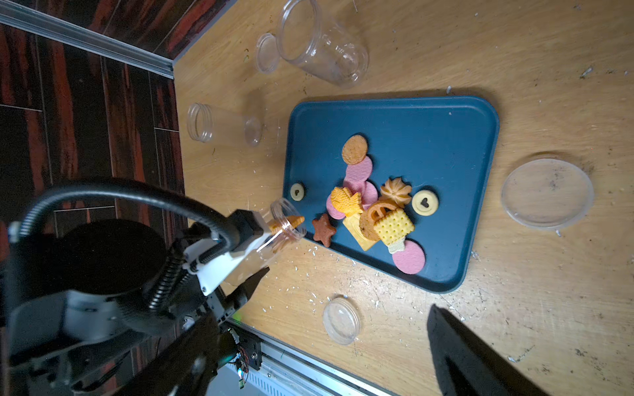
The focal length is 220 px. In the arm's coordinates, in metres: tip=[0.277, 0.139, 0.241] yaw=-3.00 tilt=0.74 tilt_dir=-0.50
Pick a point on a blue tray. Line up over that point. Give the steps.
Blue tray: pixel (432, 138)
Going straight down, the gripper lands at: (431, 231)
Offset right in the image ~ -0.001 m
Offset up in the image ~ 0.109 m
Image right, in the arm's axes = (cos(yaw), sin(yaw)) = (cos(-3.00), sin(-3.00)) = (-0.990, -0.141)
Image up, in the arm's axes = (-sin(yaw), cos(yaw)) = (0.141, -0.990)
Move = offset right * image right + offset up * image up = -0.001 * (-0.990, -0.141) + 0.109 * (0.141, -0.990) = (0.016, -0.108) m
New position = tip + move = (0.277, 0.139) + (0.016, -0.108) = (0.293, 0.031) m
Distance to move = sqrt(0.016**2 + (-0.108)**2) = 0.109 m
Lined up to begin with (within 0.02 m)? 0.109 >= 0.02, so no
